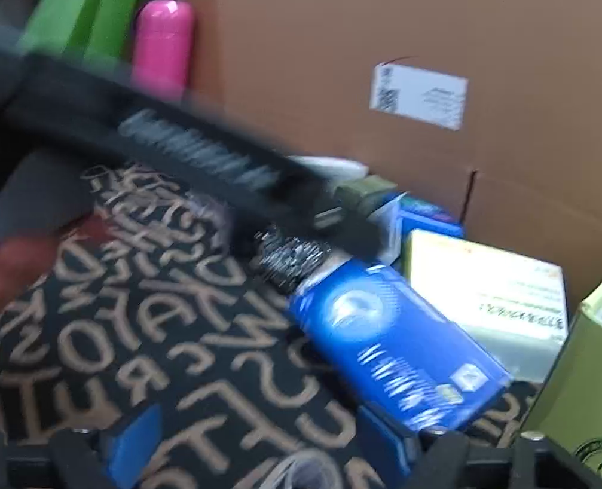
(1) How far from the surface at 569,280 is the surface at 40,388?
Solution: 328 millimetres
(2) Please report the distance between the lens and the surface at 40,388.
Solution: 164 millimetres
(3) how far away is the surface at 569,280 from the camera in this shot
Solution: 275 millimetres
